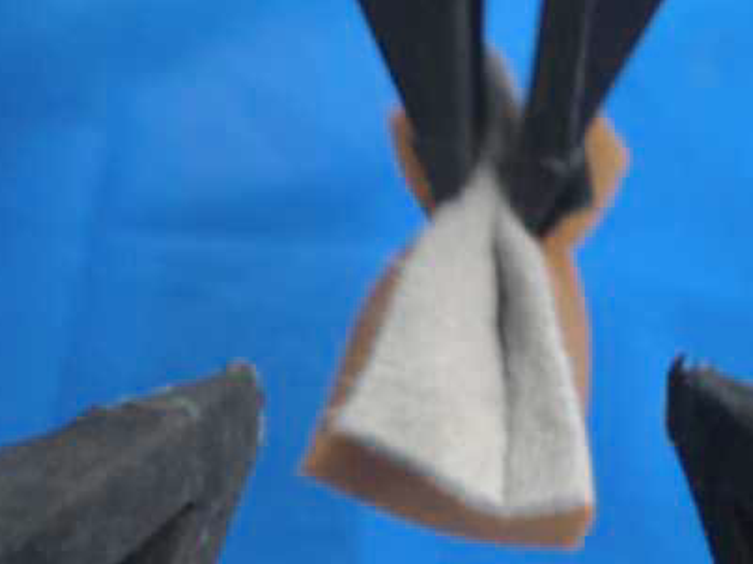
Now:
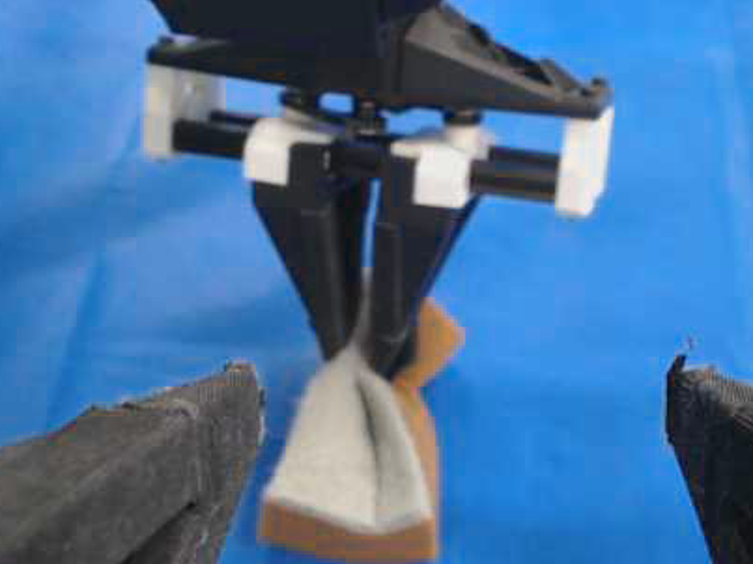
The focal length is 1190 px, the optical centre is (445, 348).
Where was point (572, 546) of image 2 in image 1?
hidden
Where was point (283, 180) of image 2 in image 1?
moved
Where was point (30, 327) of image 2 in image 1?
[35, 210]
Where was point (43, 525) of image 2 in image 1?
on the gripper
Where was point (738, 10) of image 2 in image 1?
out of view
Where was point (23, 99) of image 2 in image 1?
out of view
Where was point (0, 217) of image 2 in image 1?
out of view
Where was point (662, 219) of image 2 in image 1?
out of view
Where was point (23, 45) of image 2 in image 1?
out of view
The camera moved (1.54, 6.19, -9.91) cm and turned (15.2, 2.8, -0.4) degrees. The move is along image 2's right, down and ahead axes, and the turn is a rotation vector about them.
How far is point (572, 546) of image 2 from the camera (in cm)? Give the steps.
In image 1: hidden, so can't triangulate
Depth ≈ 39.4 cm
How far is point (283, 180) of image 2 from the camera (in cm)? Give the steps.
In image 1: it moved, so can't triangulate
Depth ≈ 35.1 cm
